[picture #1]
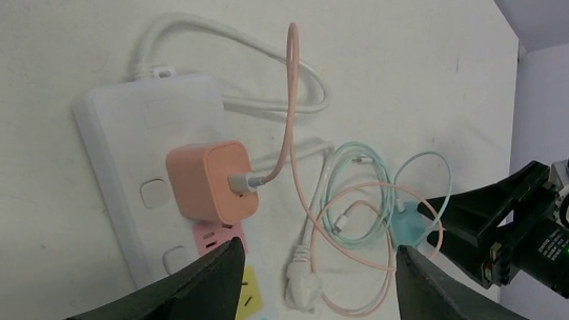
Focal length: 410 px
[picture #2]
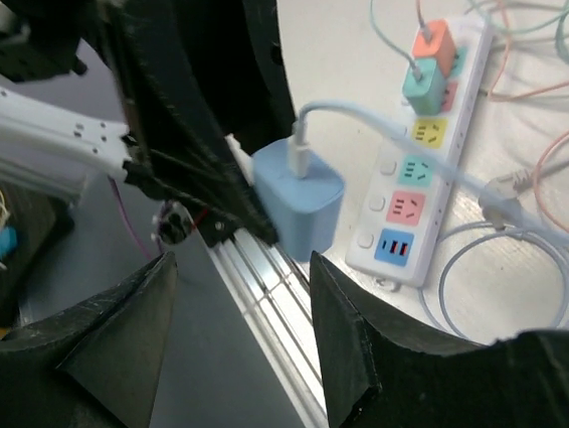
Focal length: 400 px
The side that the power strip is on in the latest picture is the right.
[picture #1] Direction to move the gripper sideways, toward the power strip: left.
